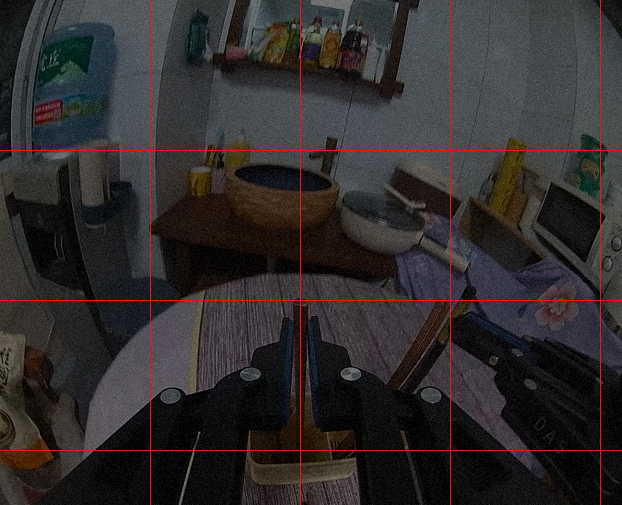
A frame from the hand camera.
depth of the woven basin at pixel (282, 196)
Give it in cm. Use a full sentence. The camera sees the woven basin at pixel (282, 196) at a depth of 69.9 centimetres.
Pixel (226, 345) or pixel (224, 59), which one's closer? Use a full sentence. For pixel (224, 59) versus pixel (226, 345), closer to the camera is pixel (226, 345).
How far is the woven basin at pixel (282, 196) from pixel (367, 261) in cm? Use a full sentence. Measured in 3D, the distance from the woven basin at pixel (282, 196) to pixel (367, 261) is 30.9 centimetres.
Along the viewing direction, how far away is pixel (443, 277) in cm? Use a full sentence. In this image, the depth of pixel (443, 277) is roughly 73.5 centimetres.
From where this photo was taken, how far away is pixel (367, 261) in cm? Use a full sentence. Looking through the camera, pixel (367, 261) is about 75.7 centimetres away.
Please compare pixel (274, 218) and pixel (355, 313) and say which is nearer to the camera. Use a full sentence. Out of pixel (274, 218) and pixel (355, 313), closest to the camera is pixel (355, 313).
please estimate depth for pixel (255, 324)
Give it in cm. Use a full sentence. Pixel (255, 324) has a depth from the camera of 46.1 centimetres.
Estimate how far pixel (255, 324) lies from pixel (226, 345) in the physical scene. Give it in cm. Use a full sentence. From pixel (226, 345) to pixel (255, 324) it is 7.5 centimetres.
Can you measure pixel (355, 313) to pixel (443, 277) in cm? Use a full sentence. The segment joining pixel (355, 313) and pixel (443, 277) has a length of 37.4 centimetres.
